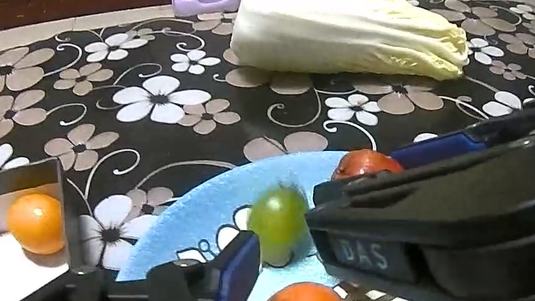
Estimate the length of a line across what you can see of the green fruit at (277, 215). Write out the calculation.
Physical size ≈ 4.0 cm
Endpoints: (275, 265), (279, 185)
Size in pixels = √((279 − 275)² + (265 − 185)²) = 80 px
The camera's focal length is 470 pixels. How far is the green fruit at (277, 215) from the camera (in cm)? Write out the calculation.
Depth = focal length × physical size / size in pixels = 470 × 4.0 / 80 = 23.5 cm
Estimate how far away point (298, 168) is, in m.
0.253
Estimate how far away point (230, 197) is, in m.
0.237
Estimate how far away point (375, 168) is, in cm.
19.2
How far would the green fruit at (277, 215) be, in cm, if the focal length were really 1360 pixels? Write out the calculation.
Depth = focal length × physical size / size in pixels = 1360 × 4.0 / 80 = 68.0 cm
